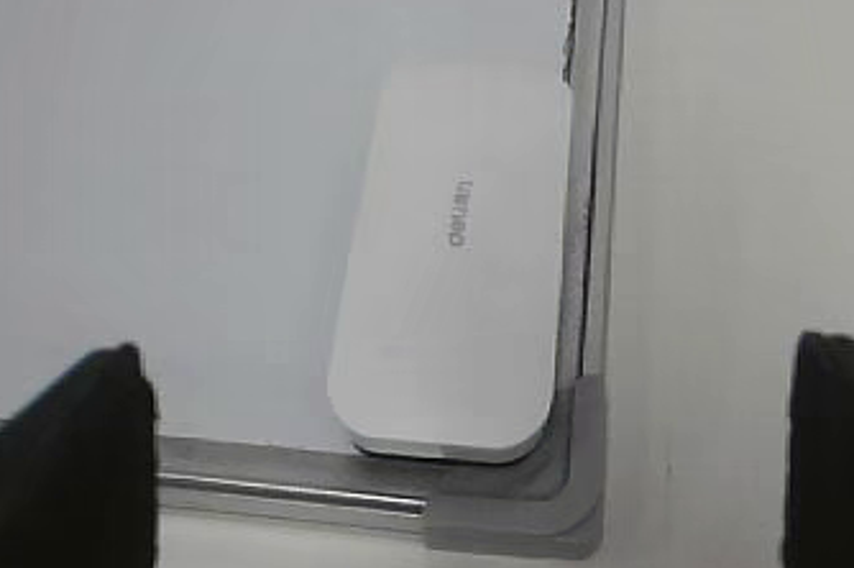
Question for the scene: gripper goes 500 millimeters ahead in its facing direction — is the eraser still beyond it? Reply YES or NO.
NO
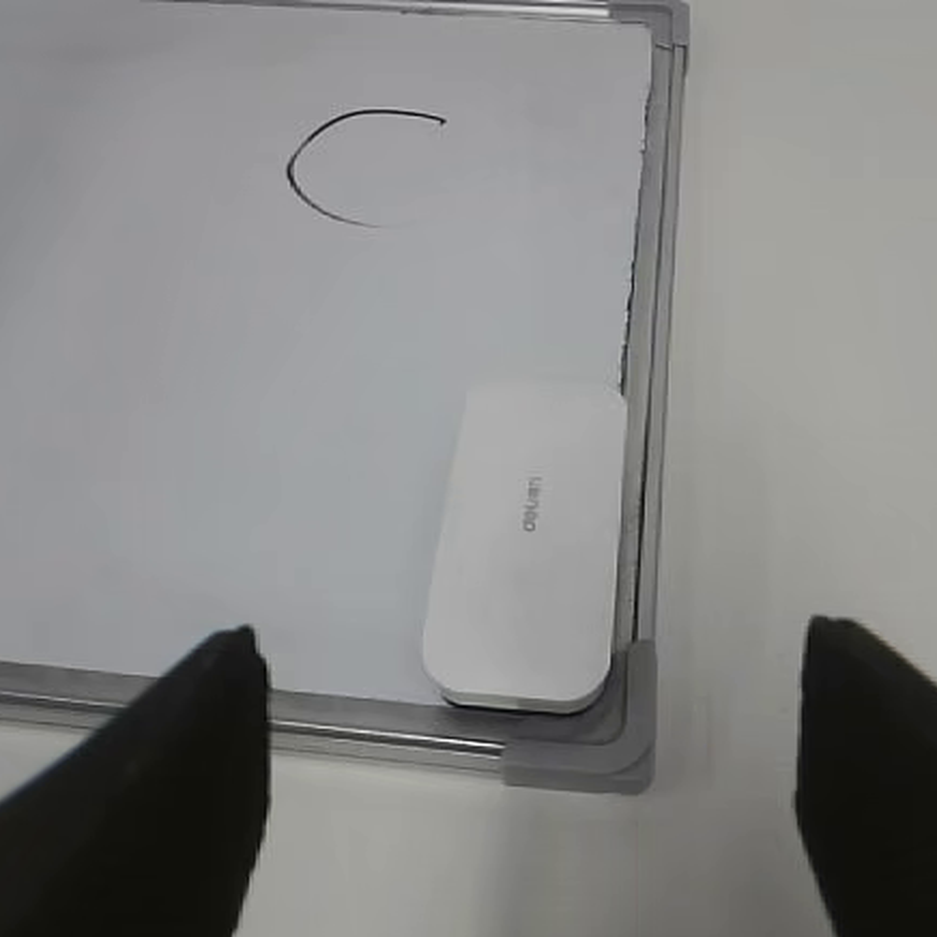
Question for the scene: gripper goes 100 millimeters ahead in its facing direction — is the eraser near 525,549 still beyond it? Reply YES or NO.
YES
